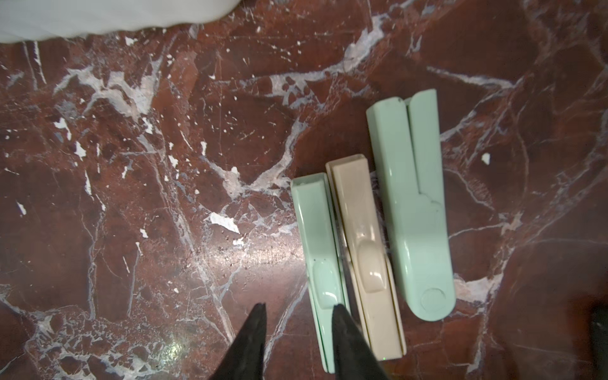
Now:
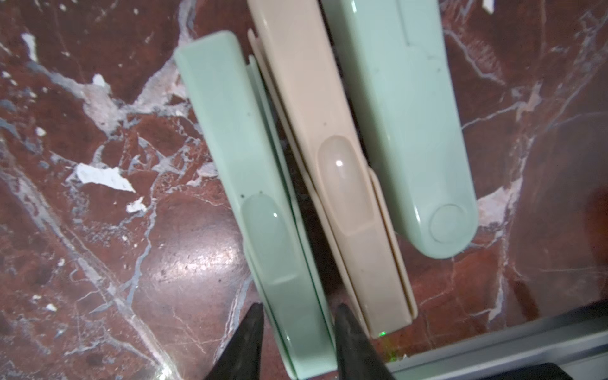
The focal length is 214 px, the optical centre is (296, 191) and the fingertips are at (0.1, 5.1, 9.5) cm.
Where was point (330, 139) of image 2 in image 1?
[365, 241]
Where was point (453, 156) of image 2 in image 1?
[440, 261]
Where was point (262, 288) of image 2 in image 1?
[314, 314]
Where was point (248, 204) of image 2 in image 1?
[316, 264]
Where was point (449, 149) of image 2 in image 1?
[438, 257]
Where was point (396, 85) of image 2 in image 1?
[409, 214]
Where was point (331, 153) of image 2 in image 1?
[365, 248]
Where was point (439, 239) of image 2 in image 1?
[426, 308]
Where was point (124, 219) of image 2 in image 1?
[229, 248]
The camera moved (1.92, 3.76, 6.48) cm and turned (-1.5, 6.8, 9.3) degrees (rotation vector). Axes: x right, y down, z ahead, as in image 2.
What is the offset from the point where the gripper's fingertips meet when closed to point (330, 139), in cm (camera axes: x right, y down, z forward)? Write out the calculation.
Match in image 1: (365, 241)
Lens distortion: small, but non-square pixels can throw off triangulation
Estimated depth ≈ 7.8 cm
Right of the camera = (x - centre x) * depth / focal length = (330 - 296) * 7.8 / 214 = 1.2 cm
Down from the camera = (y - centre y) * depth / focal length = (139 - 191) * 7.8 / 214 = -1.9 cm
Offset = (right, down, depth) - fingertips = (1.2, -1.9, 7.8) - (0.1, 5.1, 9.5) = (1.1, -7.0, -1.7) cm
Between the fingers? no
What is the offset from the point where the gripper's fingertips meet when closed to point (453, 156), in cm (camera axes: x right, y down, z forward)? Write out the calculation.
Match in image 1: (440, 261)
Lens distortion: small, but non-square pixels can throw off triangulation
Estimated depth ≈ 9.0 cm
Right of the camera = (x - centre x) * depth / focal length = (453 - 296) * 9.0 / 214 = 6.6 cm
Down from the camera = (y - centre y) * depth / focal length = (156 - 191) * 9.0 / 214 = -1.5 cm
Offset = (right, down, depth) - fingertips = (6.6, -1.5, 9.0) - (0.1, 5.1, 9.5) = (6.5, -6.6, -0.5) cm
Between the fingers? no
